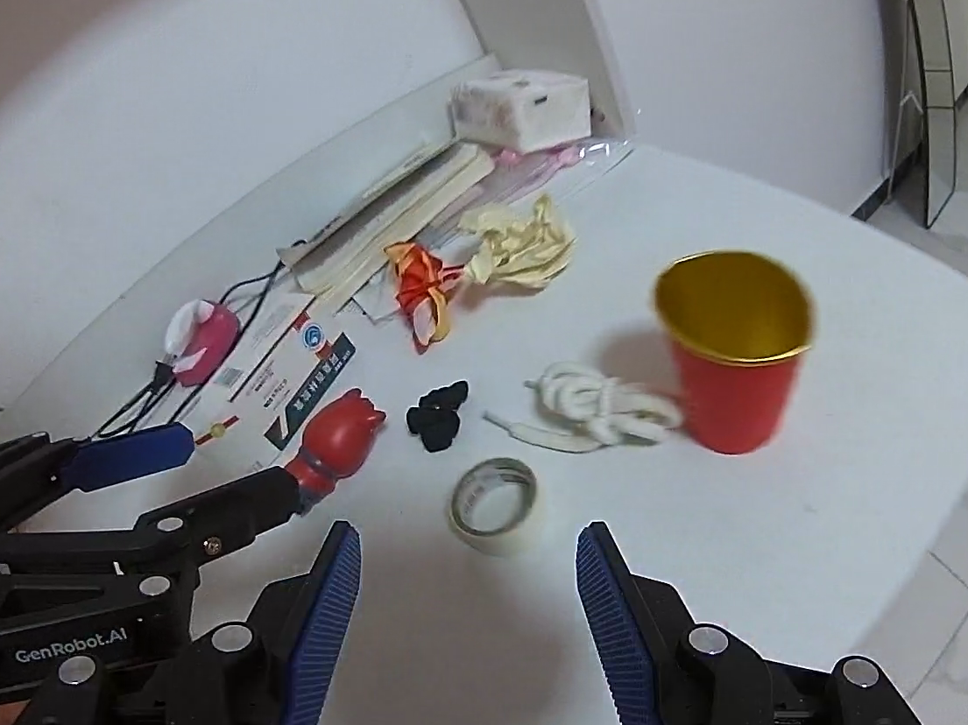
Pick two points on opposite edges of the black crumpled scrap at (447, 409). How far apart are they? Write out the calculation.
True span ≈ 4.4 cm
Endpoints: (419, 438), (469, 388)
Span in pixels = √((469 − 419)² + (438 − 388)²) = 71 px
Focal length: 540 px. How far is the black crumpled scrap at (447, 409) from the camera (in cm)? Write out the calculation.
Depth = focal length × true span / span in pixels = 540 × 4.4 / 71 = 33.5 cm
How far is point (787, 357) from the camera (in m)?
0.181
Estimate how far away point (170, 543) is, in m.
0.115
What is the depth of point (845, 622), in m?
0.170
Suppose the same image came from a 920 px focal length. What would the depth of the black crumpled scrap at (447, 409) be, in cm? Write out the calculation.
Depth = focal length × true span / span in pixels = 920 × 4.4 / 71 = 57.0 cm
